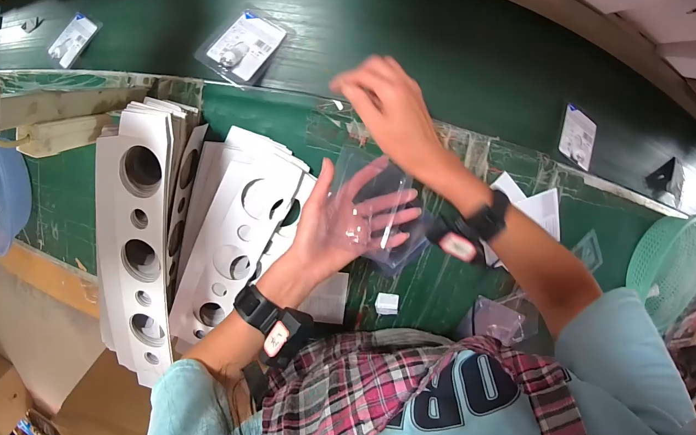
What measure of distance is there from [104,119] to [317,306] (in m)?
0.425

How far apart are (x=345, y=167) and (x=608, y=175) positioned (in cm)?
49.3

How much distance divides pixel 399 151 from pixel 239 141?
24.6cm

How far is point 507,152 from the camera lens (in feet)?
1.509

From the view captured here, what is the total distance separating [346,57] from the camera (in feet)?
1.518

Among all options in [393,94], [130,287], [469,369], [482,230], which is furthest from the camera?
[130,287]

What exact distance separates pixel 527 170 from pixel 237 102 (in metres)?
0.444

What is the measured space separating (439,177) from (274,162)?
231 mm

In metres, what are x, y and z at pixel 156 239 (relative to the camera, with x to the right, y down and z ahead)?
(-0.223, 0.028, 0.351)

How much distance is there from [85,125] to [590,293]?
1.896ft

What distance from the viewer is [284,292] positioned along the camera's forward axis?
35.3cm

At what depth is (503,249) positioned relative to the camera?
1.036ft

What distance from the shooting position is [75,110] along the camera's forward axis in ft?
0.878

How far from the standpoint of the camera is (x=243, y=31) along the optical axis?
39.6 cm

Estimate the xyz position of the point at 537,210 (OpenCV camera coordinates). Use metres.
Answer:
(0.312, -0.009, 0.495)

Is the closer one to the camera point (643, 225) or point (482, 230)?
point (482, 230)

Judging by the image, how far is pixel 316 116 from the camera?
0.447 metres

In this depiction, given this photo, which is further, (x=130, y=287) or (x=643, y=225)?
(x=643, y=225)

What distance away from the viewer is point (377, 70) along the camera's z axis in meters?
0.307

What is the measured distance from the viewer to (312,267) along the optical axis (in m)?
0.357

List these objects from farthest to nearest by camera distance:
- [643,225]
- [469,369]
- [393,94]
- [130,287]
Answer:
[643,225] > [130,287] > [393,94] > [469,369]

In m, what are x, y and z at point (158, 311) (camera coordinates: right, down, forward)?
(-0.249, 0.127, 0.383)
